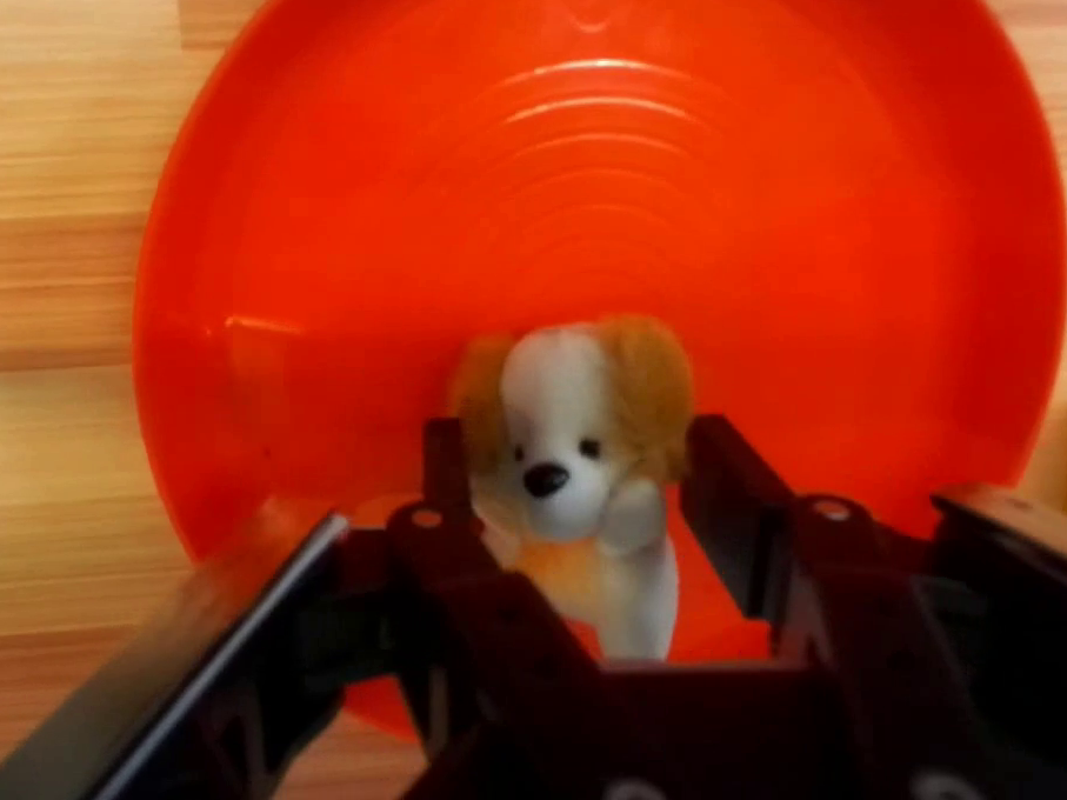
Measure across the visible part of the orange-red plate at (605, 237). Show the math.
True size ≈ 18.0 cm
Edges: (140, 260), (1065, 227)
Size in pixels = sqrt((1065 - 140)^2 + (260 - 227)^2) = 926 px
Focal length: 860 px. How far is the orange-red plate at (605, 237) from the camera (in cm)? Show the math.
Depth = focal length * true size / size in pixels = 860 * 18.0 / 926 = 16.7 cm
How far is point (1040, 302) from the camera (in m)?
0.178
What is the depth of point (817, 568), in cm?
10.7
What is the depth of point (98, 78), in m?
0.168
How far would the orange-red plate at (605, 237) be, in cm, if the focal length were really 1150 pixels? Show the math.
Depth = focal length * true size / size in pixels = 1150 * 18.0 / 926 = 22.4 cm
